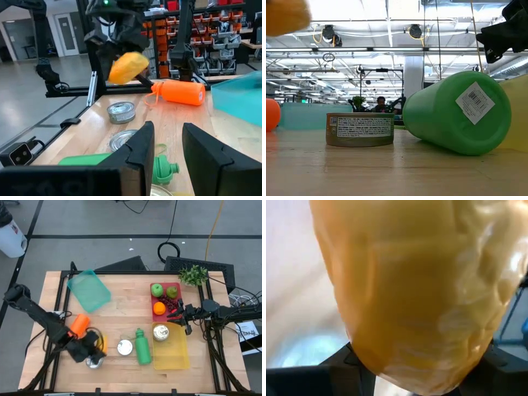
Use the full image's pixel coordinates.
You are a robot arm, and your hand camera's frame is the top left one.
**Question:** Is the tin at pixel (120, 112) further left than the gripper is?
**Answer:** Yes.

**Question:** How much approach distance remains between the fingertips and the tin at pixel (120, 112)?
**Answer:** 0.368 m.

